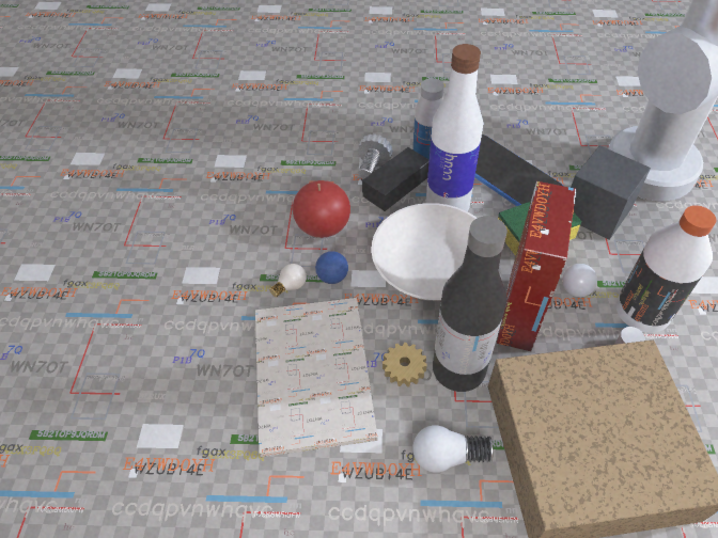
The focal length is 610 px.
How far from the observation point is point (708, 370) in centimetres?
66.1

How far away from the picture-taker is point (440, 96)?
0.788m

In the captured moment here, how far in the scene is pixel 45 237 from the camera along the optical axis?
809mm

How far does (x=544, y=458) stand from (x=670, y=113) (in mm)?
467

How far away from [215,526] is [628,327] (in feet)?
1.569

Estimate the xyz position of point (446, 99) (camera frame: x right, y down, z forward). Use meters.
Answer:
(0.099, -0.192, 0.689)

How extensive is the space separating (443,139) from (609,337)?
0.299 meters

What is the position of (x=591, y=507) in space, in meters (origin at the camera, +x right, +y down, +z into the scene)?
(0.200, 0.206, 0.518)

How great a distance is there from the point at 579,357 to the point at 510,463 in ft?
0.418

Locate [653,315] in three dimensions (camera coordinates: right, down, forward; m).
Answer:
(0.328, 0.052, 0.666)

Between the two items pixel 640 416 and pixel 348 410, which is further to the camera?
pixel 348 410

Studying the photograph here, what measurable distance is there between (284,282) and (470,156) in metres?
0.268

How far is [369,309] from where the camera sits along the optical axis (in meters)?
0.725

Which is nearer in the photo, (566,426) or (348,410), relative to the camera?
(566,426)

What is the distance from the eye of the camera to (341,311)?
28.07 inches

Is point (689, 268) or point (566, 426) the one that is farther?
point (689, 268)

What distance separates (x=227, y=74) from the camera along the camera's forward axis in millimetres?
1020

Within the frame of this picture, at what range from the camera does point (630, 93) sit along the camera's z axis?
0.964m

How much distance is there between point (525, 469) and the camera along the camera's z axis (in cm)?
54.8

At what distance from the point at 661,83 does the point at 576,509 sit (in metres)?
0.501

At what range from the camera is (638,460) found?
54.1 centimetres
